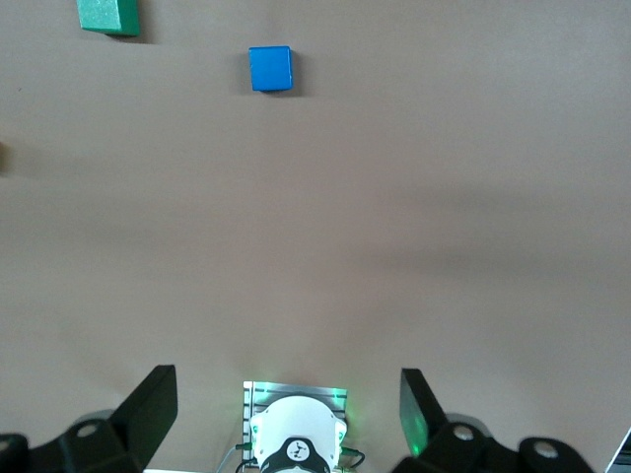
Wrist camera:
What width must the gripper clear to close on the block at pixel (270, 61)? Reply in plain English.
Close to 50 millimetres.
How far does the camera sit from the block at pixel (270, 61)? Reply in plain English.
Somewhere near 469 millimetres.
